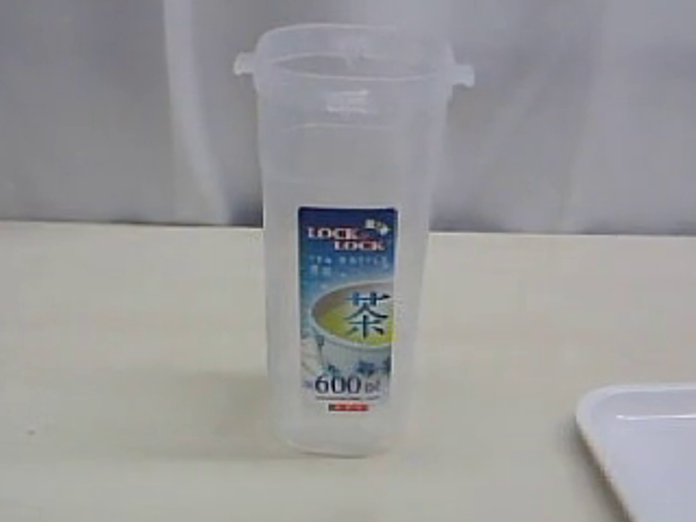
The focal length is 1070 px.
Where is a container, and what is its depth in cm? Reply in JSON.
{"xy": [351, 96], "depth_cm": 38.0}
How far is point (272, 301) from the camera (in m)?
0.444
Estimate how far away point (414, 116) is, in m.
0.389
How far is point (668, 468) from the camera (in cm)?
46.8
